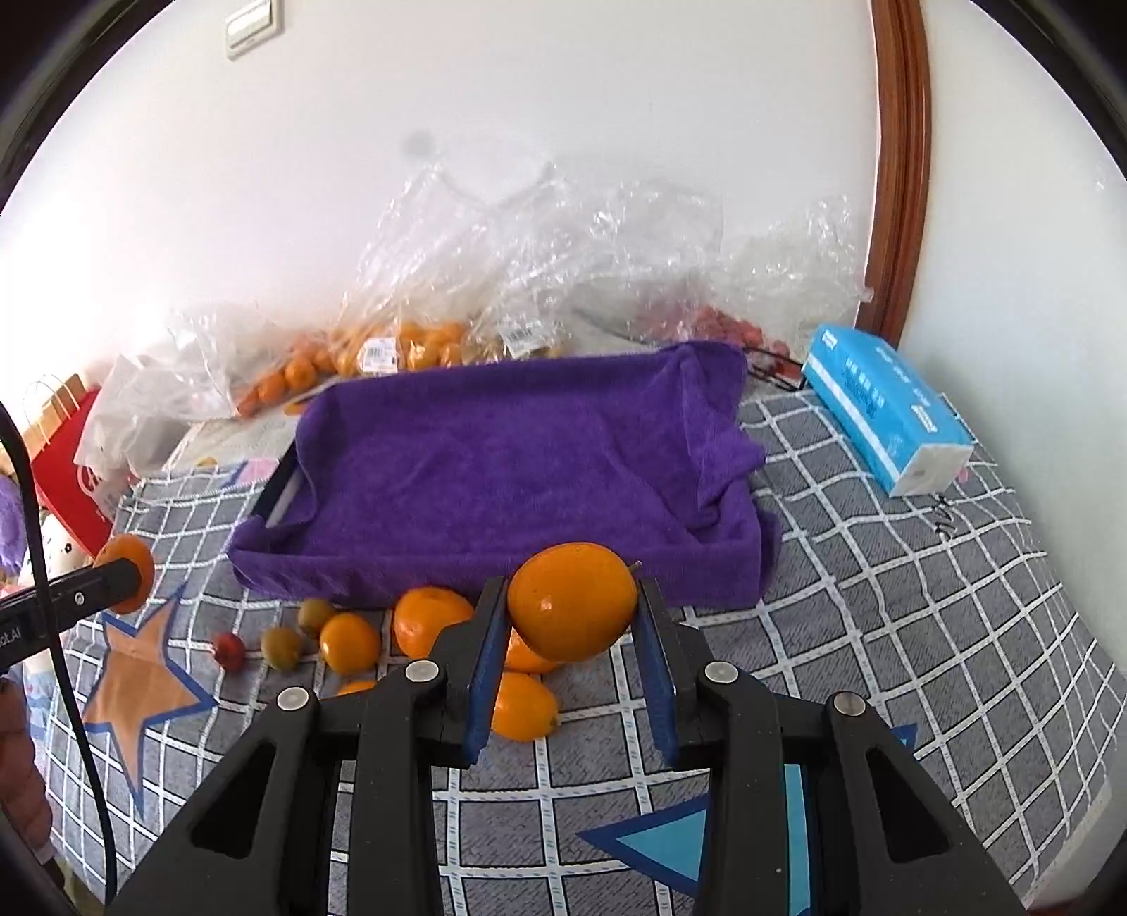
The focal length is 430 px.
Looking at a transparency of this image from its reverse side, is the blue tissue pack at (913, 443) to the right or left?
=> left
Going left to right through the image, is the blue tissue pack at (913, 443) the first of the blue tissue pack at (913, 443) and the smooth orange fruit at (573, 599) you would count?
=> no
